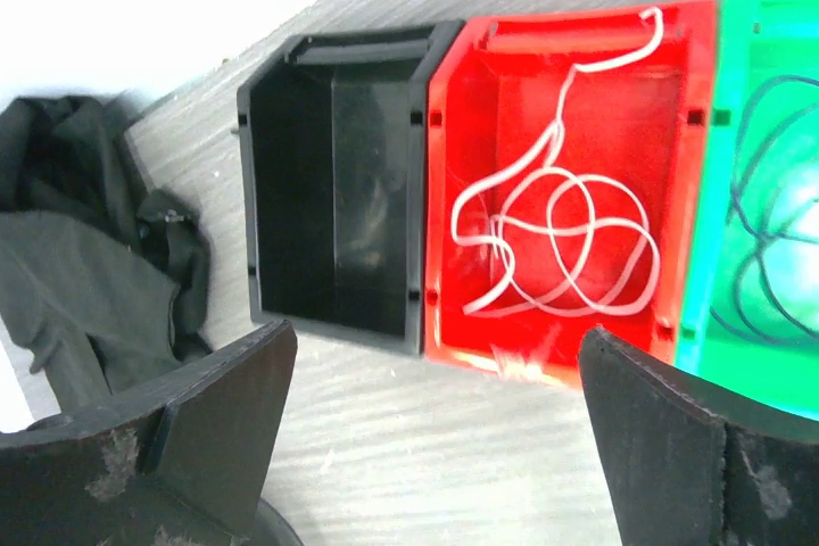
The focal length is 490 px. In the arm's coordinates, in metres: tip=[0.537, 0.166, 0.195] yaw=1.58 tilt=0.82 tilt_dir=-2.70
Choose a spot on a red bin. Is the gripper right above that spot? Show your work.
Red bin: pixel (636, 107)
Where the gripper would land: (550, 271)
Error right in the picture ≈ 0.045 m
Error up in the picture ≈ 0.093 m
Picture right, in the arm's axes = (cos(yaw), sin(yaw)) = (cos(1.58), sin(1.58)) = (-0.009, 1.000)
Picture up, in the arm's axes = (-sin(yaw), cos(yaw)) = (-1.000, -0.009)
Move = error right × picture right + error up × picture up = 0.045 × (-0.009, 1.000) + 0.093 × (-1.000, -0.009) = (-0.093, 0.044) m
New position = tip + move = (0.537, 0.166) + (-0.093, 0.044) = (0.444, 0.210) m
Distance to move = √((-0.093)² + 0.044²) = 0.103 m
Lined up (within 0.02 m)? 0.103 ≥ 0.02, so no
